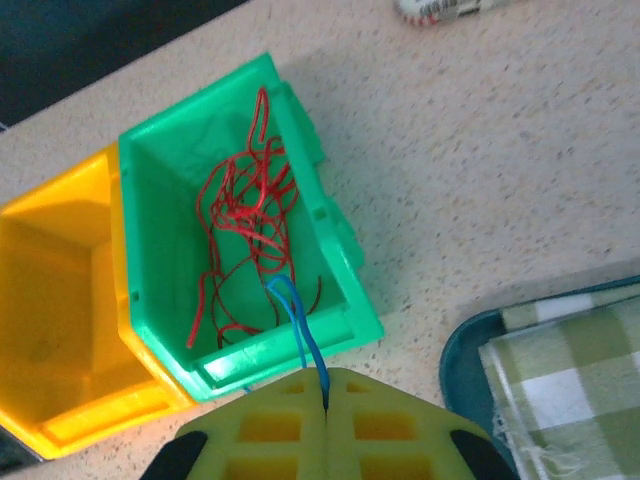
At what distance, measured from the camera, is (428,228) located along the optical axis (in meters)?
0.25

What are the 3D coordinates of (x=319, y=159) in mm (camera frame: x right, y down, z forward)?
(-1, -63, 290)

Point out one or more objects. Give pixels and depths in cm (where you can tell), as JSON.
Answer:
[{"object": "green bin", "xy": [336, 234], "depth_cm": 18.5}, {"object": "blue wire", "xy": [299, 323]}]

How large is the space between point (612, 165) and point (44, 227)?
399mm

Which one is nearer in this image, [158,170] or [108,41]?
[158,170]

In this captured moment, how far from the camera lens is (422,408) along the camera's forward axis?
0.230ft

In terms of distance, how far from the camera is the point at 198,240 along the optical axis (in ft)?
0.95

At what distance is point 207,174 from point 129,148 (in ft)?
0.20

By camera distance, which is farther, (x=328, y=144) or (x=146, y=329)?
(x=328, y=144)

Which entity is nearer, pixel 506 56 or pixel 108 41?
pixel 506 56

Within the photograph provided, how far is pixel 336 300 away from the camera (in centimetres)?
25.3

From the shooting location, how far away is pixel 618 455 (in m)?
0.17

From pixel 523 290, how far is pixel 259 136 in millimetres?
181

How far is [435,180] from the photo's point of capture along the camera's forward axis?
0.26 m

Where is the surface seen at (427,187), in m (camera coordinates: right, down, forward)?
(0.070, -0.038, 0.260)

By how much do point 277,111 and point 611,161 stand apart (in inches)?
7.69

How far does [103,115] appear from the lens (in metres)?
0.42

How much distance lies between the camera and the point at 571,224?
0.725 ft
